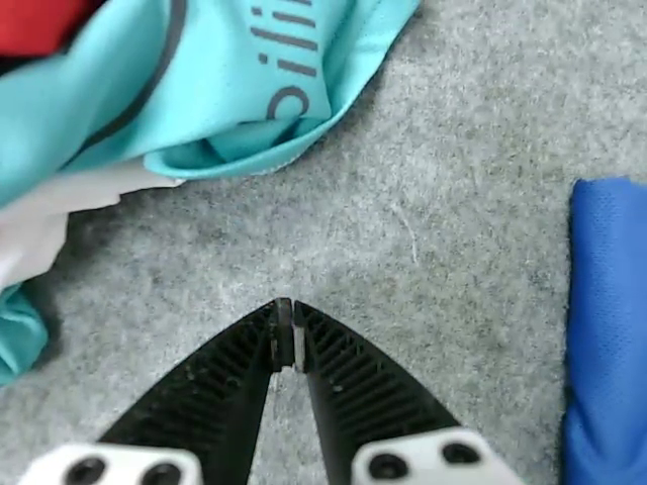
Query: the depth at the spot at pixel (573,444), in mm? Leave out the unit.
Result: 150
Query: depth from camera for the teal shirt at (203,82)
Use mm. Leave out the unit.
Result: 108
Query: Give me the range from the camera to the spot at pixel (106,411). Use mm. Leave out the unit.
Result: 148
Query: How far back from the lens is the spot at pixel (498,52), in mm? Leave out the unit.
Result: 168
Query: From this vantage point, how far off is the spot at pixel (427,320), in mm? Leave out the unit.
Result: 159
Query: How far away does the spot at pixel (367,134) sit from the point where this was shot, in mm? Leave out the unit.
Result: 162
